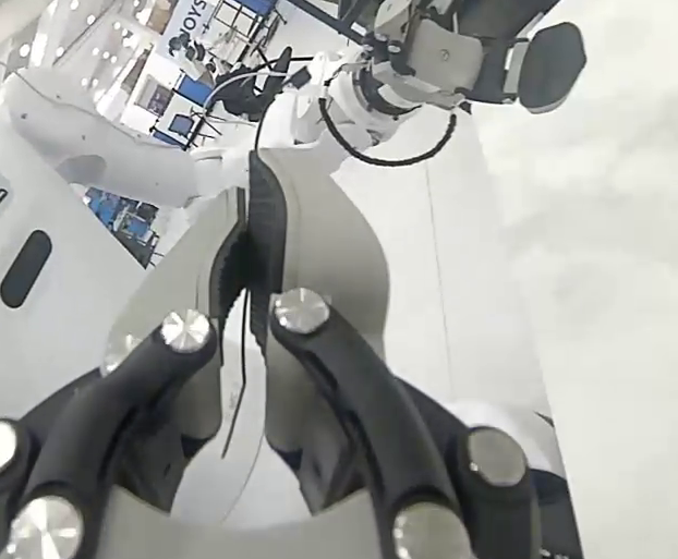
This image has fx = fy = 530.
<question>Would you say the spot at pixel column 119, row 184 or the spot at pixel column 191, row 271 is farther from the camera?</question>
<answer>The spot at pixel column 119, row 184 is further.</answer>
<question>how far apart the spot at pixel column 191, row 271 and the spot at pixel column 207, row 1</question>
<answer>Approximately 6083 mm.</answer>
<question>Distance between the spot at pixel column 286, row 328 and the spot at pixel column 119, row 184 please</question>
<answer>~596 mm</answer>
<question>What's the camera depth reading for the spot at pixel column 286, row 328?</question>
<answer>Close to 88 mm.</answer>
<question>Tell me the distance from the camera to the spot at pixel column 594, row 71.</question>
<answer>I'd estimate 570 mm.</answer>
<question>Camera-to-spot at pixel column 479, row 356 range?</question>
<answer>Roughly 1624 mm.</answer>
